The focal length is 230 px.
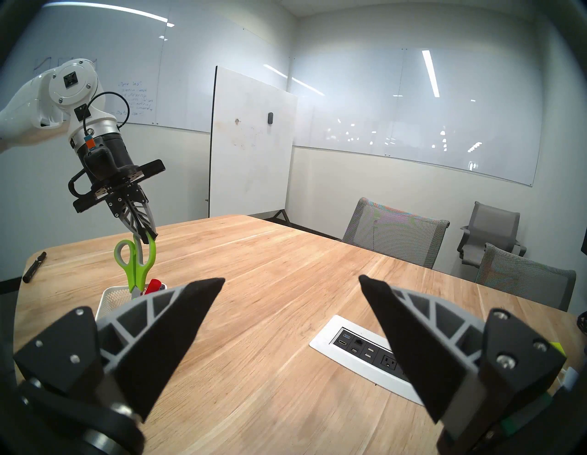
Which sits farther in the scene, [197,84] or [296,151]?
[296,151]

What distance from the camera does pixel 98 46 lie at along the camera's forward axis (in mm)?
1222

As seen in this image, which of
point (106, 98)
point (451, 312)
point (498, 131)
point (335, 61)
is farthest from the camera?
point (335, 61)

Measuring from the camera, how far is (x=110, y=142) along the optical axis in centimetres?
28.3

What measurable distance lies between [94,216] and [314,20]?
3410 millimetres

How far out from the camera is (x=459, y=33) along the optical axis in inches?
66.81

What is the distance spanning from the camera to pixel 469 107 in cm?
183.1

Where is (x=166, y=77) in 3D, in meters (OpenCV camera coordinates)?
(-1.082, -1.261, 1.752)

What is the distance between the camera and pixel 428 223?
0.92 meters

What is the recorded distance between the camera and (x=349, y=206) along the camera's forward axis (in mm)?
2743

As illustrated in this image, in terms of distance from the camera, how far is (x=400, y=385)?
325 mm

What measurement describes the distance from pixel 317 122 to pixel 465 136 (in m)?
1.69

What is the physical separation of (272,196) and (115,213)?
2606mm

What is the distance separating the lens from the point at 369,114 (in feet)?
7.95

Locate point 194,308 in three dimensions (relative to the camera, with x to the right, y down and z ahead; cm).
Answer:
(-4.0, 3.7, 9.0)

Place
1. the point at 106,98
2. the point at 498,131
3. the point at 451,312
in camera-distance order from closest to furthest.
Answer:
the point at 451,312
the point at 106,98
the point at 498,131

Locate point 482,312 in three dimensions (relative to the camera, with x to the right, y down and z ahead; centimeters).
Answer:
(55.1, 26.2, 54.1)

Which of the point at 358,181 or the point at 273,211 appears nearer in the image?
the point at 358,181

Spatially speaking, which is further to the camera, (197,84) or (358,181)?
(358,181)

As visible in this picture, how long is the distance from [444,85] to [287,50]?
202.1cm

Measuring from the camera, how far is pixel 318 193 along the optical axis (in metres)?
2.97

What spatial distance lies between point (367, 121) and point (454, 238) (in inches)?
61.96

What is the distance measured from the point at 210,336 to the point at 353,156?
102.25 inches
